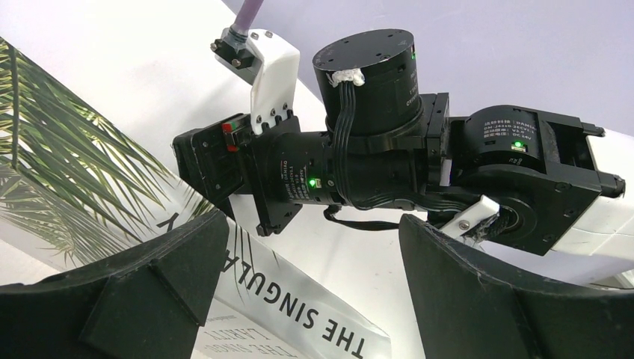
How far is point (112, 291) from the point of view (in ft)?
0.229

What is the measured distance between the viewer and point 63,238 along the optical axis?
0.497 ft

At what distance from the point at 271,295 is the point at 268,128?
0.423 ft

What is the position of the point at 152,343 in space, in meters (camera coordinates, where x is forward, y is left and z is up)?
(0.086, 0.046, -0.043)

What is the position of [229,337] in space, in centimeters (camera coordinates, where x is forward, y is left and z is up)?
(17.6, 5.0, -8.4)

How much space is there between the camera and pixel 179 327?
10.2 cm

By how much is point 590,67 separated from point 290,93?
0.395 meters

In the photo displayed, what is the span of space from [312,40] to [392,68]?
383 mm

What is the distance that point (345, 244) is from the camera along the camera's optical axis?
17.14 inches

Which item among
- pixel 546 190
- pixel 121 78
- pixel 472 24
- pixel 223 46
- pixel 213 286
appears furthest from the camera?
pixel 472 24

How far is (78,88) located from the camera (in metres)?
0.298

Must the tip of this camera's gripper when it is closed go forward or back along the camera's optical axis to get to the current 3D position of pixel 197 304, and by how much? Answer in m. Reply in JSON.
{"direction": "back", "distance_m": 0.033}

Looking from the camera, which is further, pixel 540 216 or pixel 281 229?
pixel 281 229

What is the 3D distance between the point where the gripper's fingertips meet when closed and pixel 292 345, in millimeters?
57

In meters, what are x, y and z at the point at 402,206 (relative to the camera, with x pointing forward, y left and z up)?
(0.208, -0.052, -0.015)

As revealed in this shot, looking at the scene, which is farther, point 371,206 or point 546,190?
point 371,206

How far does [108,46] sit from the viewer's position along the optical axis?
1.084 feet

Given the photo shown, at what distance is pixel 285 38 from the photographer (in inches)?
20.25

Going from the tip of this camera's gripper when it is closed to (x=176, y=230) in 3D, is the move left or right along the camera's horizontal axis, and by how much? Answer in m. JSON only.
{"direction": "left", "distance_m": 0.046}

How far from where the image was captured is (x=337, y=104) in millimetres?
177

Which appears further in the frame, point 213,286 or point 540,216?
point 540,216

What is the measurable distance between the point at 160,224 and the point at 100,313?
0.069m

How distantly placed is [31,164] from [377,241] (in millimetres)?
421

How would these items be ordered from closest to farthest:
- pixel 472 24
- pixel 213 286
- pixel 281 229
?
pixel 213 286
pixel 281 229
pixel 472 24

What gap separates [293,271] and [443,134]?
112mm

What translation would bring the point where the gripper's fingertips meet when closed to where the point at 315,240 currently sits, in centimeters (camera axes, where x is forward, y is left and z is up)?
(25.5, 0.3, -5.5)

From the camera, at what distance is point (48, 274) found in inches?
9.37
